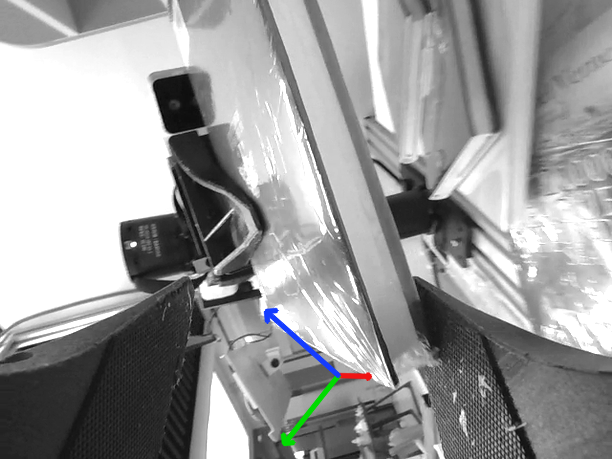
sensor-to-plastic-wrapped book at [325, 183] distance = 111 millimeters.
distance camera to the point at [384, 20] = 399 millimeters.
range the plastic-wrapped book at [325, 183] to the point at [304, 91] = 28 millimeters.
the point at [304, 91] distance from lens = 111 millimeters.
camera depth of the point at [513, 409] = 73 millimeters.
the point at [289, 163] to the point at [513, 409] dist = 95 millimeters.
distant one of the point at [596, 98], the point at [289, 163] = The point at [596, 98].
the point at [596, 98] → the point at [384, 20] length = 272 millimeters.
